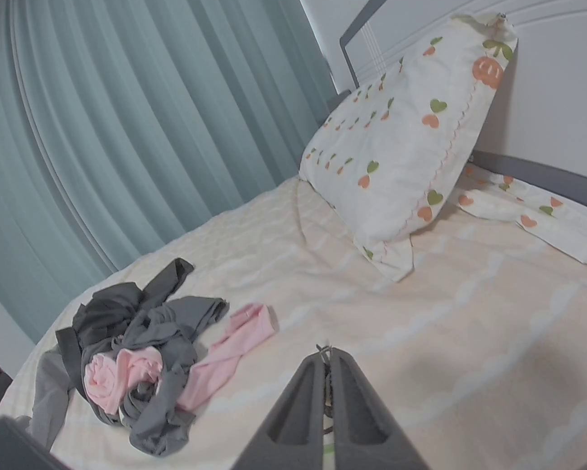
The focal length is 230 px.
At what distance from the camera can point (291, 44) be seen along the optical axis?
1022 mm

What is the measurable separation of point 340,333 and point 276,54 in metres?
1.332

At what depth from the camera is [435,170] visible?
0.264m

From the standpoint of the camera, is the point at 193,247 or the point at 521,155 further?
the point at 193,247

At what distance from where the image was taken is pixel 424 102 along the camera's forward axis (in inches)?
10.46

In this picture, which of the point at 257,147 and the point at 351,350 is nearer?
the point at 351,350

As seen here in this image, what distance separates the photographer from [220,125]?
1.124 metres

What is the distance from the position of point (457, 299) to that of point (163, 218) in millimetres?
1417

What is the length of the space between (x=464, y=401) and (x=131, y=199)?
154.1 cm

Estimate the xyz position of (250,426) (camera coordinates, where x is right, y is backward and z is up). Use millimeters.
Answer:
(-44, -179, -175)

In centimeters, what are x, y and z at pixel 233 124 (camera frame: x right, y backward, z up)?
(-32.0, -113.2, 56.2)

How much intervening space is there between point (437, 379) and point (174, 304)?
0.413m

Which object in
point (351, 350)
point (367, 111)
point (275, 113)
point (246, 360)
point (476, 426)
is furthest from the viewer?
point (275, 113)

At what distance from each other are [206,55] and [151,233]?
1.012 metres

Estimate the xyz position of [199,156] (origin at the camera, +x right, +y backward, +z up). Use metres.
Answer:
(-0.500, -1.168, 0.410)

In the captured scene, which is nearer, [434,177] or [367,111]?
[434,177]

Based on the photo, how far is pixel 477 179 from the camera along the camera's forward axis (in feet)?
1.152

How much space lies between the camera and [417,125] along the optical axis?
0.270 metres

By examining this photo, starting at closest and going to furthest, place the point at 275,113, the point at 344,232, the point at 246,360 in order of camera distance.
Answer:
the point at 246,360
the point at 344,232
the point at 275,113

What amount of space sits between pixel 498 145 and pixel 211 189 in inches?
49.05

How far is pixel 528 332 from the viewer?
0.408 feet

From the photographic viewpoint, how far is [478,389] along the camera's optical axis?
0.398 ft

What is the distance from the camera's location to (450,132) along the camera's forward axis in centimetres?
24.8
